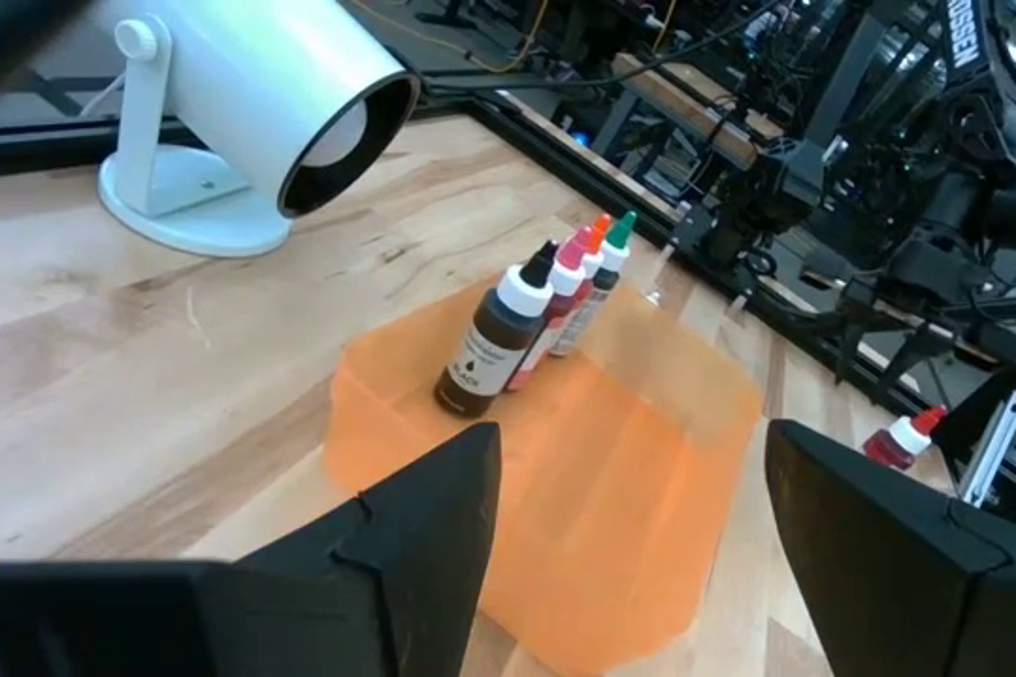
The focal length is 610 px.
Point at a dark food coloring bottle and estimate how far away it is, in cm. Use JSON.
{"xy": [506, 329], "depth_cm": 33.3}
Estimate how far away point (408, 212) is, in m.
0.53
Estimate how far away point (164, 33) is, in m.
0.29
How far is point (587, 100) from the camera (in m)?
2.95
